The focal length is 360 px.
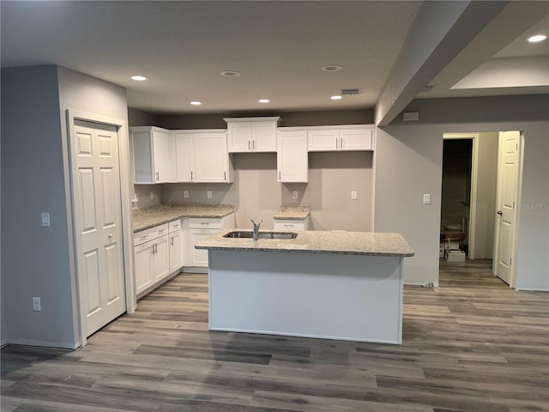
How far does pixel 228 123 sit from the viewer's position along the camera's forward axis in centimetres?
539

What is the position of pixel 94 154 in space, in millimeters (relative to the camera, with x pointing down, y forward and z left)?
(-474, 3354, 1668)

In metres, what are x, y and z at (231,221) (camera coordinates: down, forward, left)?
(0.24, 5.71, 0.69)

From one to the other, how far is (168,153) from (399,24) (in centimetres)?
411

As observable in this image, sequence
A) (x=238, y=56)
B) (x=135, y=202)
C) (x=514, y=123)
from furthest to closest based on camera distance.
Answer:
(x=135, y=202), (x=514, y=123), (x=238, y=56)

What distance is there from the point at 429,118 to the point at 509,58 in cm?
102

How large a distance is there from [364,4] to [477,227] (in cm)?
534

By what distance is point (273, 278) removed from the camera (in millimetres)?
3305

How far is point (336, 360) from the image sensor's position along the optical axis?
2.90 meters

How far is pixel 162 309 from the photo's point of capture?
4035 mm

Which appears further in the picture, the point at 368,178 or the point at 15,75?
the point at 368,178

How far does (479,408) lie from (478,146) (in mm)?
4824

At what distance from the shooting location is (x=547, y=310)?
3.89 m

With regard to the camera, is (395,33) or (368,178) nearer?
(395,33)

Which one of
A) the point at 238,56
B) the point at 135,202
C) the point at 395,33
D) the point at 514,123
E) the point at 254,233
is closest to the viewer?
the point at 395,33

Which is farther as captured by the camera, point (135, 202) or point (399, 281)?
point (135, 202)

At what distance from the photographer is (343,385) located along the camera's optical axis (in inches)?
101

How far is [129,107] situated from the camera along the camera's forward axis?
5.09 m

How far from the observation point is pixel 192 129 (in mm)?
5859

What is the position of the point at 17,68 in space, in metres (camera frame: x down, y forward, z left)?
(-1.13, 2.96, 2.11)

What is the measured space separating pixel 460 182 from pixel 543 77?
4.05 meters

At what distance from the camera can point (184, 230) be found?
5.32 m

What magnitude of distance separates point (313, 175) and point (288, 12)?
3.73m
